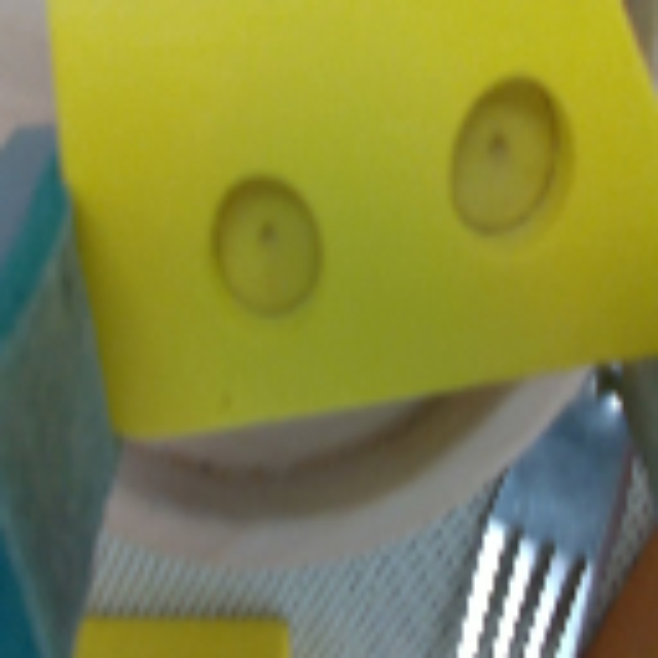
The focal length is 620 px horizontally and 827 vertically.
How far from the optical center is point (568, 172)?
0.058 metres

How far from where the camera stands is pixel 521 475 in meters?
0.113

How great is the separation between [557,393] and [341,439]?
0.036 metres

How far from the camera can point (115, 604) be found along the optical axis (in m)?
0.131

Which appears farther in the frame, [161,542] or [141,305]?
[161,542]

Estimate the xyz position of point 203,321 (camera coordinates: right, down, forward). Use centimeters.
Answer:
(-1.2, -0.1, 5.9)

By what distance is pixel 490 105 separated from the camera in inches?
2.28

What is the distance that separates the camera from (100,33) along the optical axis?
0.055 metres

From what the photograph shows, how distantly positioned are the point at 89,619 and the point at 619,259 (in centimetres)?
12.0

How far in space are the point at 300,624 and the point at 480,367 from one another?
88mm

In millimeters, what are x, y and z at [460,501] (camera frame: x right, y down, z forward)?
(21, 20, 102)

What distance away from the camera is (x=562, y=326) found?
0.060 m

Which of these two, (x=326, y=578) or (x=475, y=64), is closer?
(x=475, y=64)

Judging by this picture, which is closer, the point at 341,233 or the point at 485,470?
the point at 341,233

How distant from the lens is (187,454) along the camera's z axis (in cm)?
11.1

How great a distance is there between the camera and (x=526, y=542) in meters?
0.117

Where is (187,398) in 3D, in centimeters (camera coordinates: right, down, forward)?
(-1.4, 0.5, 6.0)

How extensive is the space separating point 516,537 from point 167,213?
3.42 inches

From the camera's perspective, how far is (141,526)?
0.106 meters

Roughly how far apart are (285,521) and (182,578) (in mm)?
38
